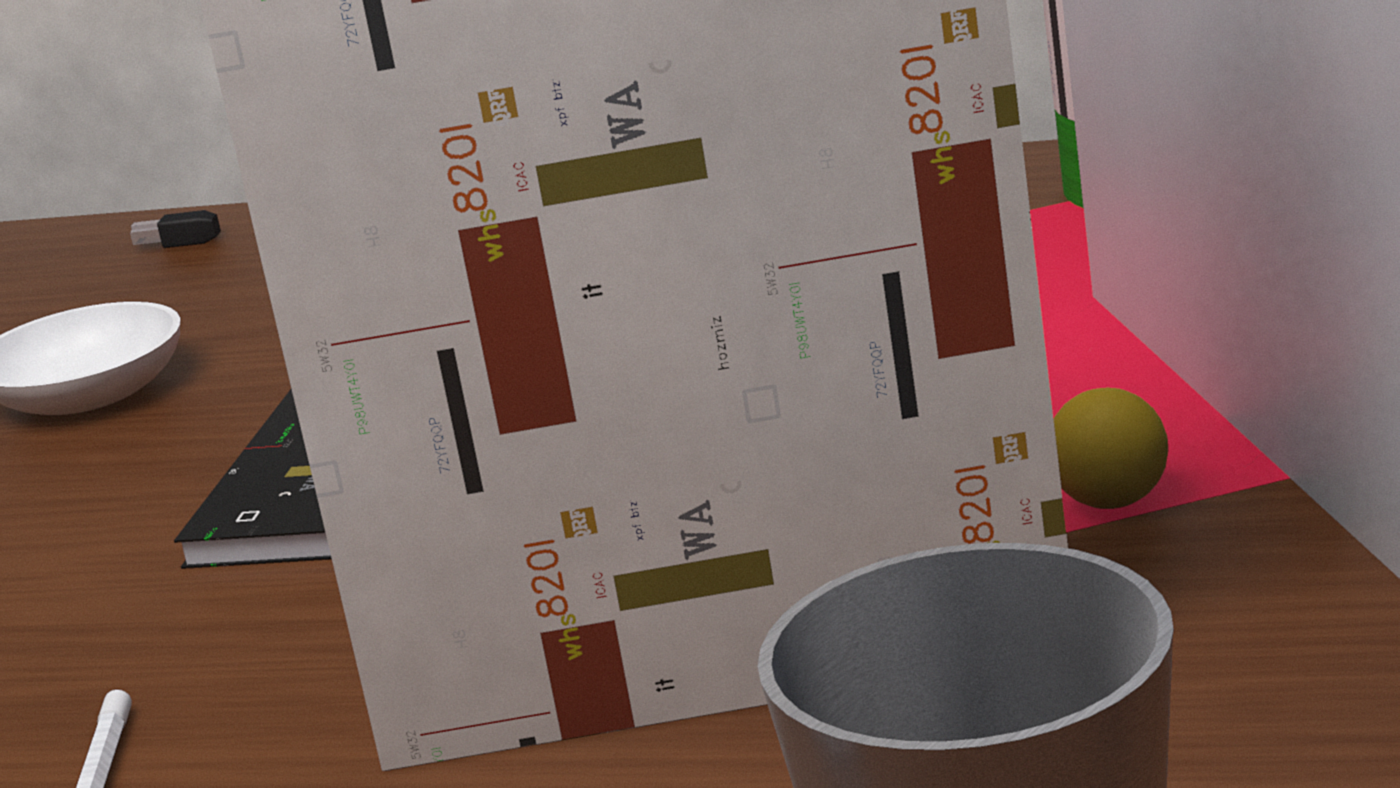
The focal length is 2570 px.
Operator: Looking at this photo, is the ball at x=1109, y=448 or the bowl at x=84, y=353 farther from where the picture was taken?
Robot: The bowl.
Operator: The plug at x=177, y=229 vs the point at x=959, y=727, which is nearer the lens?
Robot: The point at x=959, y=727.
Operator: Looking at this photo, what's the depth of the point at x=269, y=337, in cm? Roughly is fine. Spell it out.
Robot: One hundred thirteen centimetres.
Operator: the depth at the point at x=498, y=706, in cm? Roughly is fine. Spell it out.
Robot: Seventy-six centimetres.
